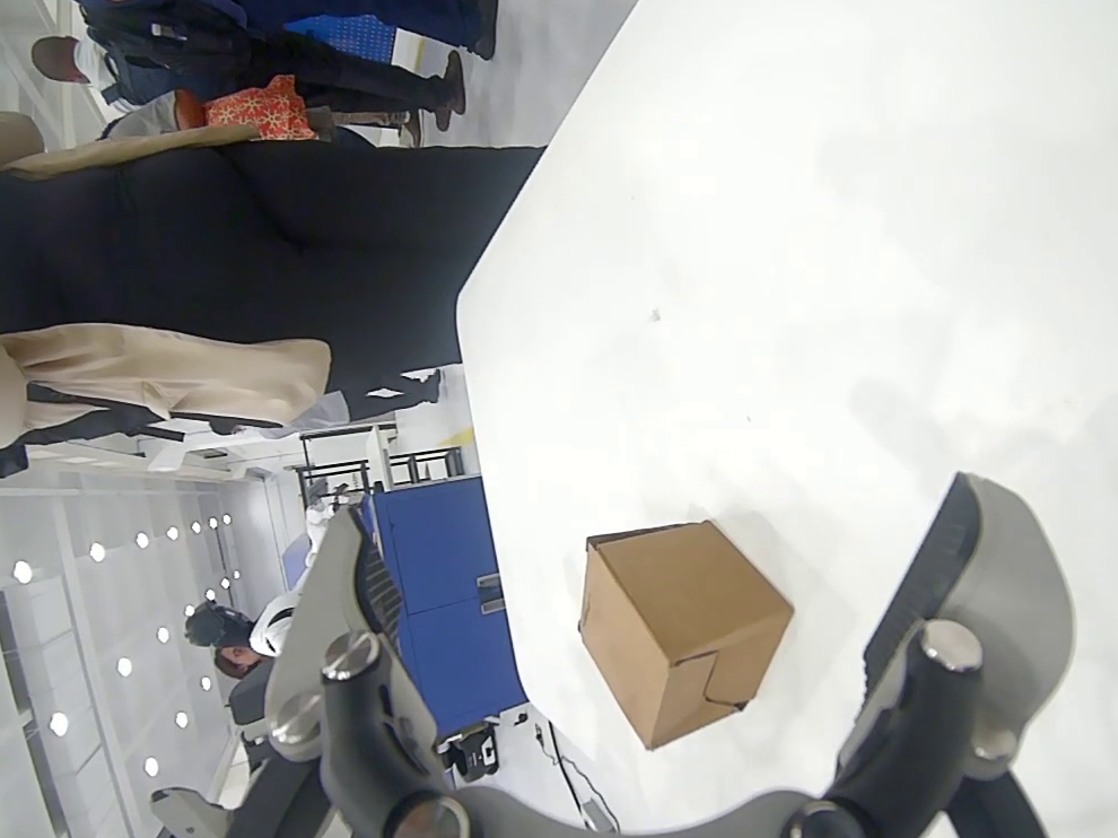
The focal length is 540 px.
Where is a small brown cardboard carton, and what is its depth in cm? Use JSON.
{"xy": [680, 627], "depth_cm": 26.1}
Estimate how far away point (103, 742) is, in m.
4.106
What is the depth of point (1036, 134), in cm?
16.3
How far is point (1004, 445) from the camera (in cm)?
18.5
